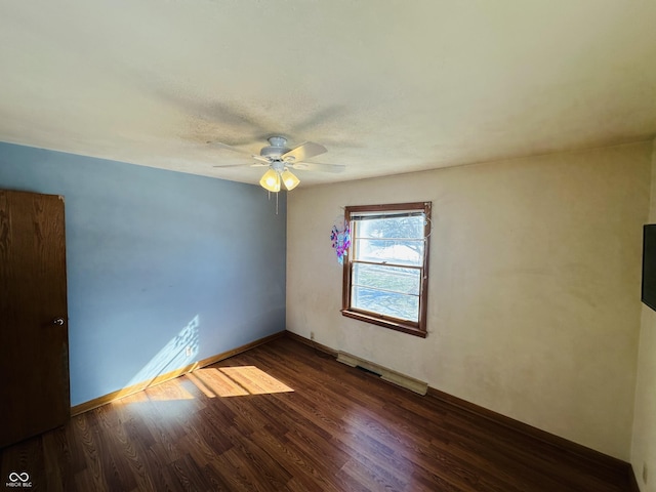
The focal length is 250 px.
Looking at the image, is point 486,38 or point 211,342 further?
point 211,342

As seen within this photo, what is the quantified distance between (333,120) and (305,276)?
268 centimetres

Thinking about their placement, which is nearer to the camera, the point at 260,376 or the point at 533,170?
the point at 533,170

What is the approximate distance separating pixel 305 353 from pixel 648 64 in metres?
3.80

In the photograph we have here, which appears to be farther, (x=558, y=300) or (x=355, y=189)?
(x=355, y=189)

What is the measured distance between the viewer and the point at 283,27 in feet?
2.73

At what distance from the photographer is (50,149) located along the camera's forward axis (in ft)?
7.08

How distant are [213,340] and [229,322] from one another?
287 mm

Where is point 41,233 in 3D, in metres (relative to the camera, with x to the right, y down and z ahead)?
(-2.34, -0.10, 2.05)

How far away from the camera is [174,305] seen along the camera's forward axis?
296 cm

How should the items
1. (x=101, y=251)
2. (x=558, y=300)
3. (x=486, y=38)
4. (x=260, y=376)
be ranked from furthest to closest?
1. (x=260, y=376)
2. (x=101, y=251)
3. (x=558, y=300)
4. (x=486, y=38)

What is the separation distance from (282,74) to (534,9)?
88cm

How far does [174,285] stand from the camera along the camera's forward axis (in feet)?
9.71

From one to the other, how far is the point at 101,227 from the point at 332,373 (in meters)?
2.92

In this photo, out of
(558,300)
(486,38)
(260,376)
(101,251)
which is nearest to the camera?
(486,38)

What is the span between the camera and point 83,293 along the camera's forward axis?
234 cm

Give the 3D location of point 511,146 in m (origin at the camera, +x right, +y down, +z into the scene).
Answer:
(1.40, -0.76, 1.91)

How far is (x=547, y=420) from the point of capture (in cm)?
212

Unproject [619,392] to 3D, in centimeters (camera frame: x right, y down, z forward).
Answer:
(215, 108, 185)

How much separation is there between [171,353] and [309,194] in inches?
106

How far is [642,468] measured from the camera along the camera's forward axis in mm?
1629

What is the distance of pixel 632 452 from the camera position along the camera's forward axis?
180 centimetres

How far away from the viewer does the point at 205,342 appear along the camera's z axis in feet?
10.6
